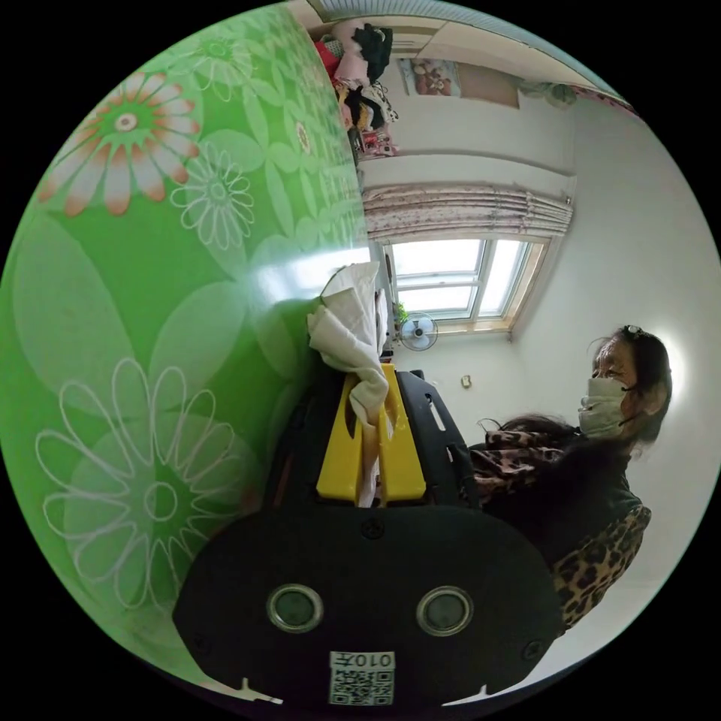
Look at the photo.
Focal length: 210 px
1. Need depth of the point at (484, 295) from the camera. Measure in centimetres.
~277.3 centimetres
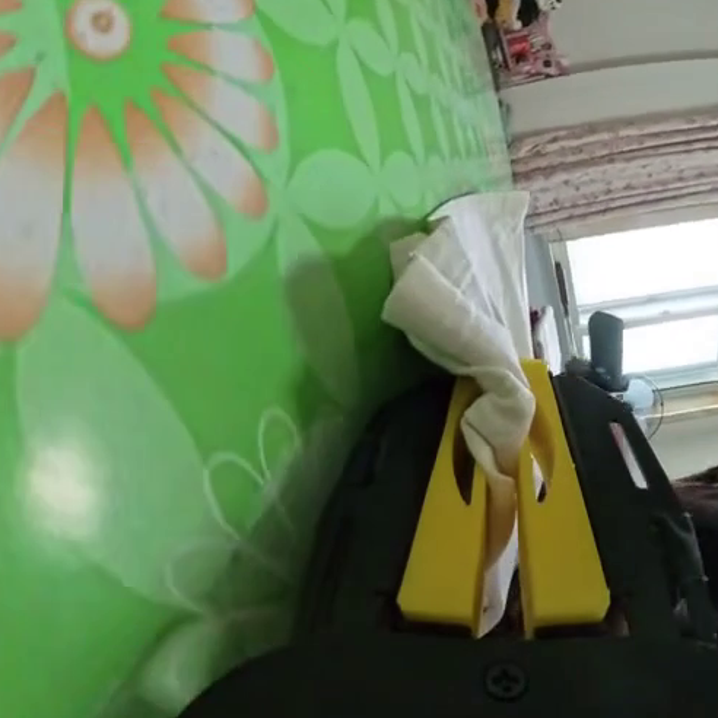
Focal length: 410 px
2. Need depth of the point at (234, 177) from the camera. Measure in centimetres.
~10.1 centimetres
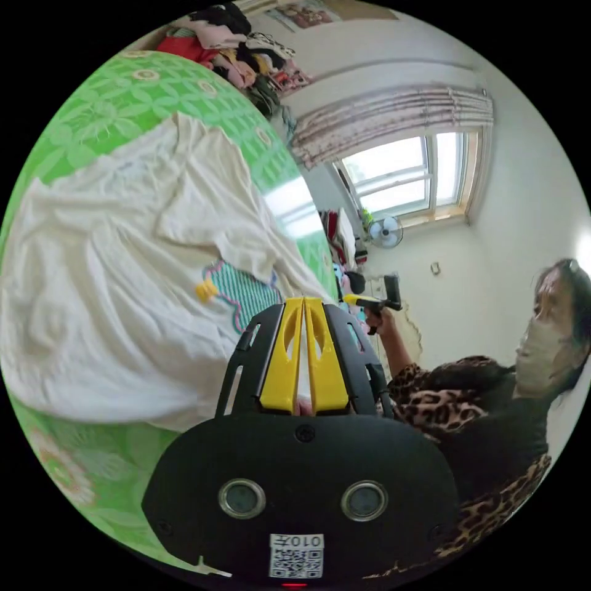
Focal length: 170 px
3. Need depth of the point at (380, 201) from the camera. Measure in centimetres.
~229.6 centimetres
